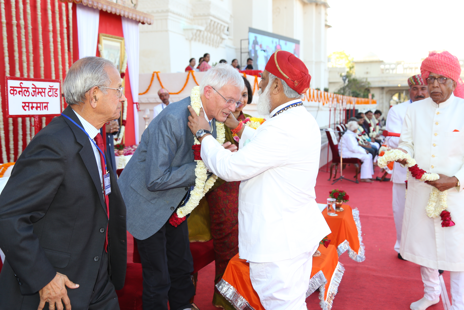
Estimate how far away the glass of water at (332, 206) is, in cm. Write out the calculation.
Edge pixels: (332, 198), (332, 216)
True span: about 19.3 cm
Apparent span = 216 - 198 = 18 px
Focal length: about 340 px
Depth = focal length * true span / apparent span = 340 * 19.3 / 18 = 364.6 cm
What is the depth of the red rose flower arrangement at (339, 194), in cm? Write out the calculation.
Edge pixels: (329, 193), (349, 197)
True span: about 22.8 cm
Apparent span = sqrt((349 - 329)^2 + (197 - 193)^2) = 20 px
Depth = focal length * true span / apparent span = 340 * 22.8 / 20 = 387.6 cm
